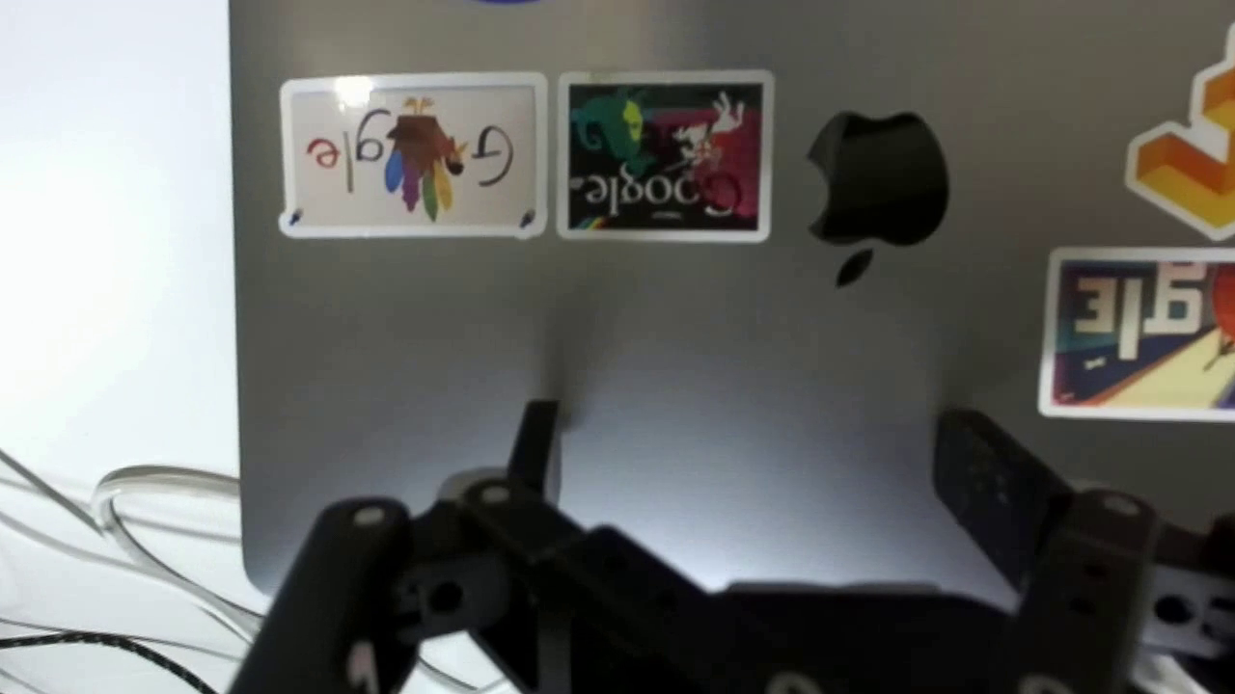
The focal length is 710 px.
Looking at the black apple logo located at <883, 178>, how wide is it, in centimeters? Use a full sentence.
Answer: Side to side, the width of the black apple logo located at <883, 178> is about 2.6 cm.
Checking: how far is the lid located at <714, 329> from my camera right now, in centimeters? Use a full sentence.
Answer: The lid located at <714, 329> lies at roughly 16.3 cm from the camera.
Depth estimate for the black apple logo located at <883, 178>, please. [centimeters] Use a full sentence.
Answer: From where the picture was taken, the black apple logo located at <883, 178> is about 15.4 cm away.
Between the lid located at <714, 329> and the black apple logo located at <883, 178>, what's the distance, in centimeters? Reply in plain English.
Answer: Straight-line distance, the lid located at <714, 329> to the black apple logo located at <883, 178>: 4.9 cm.
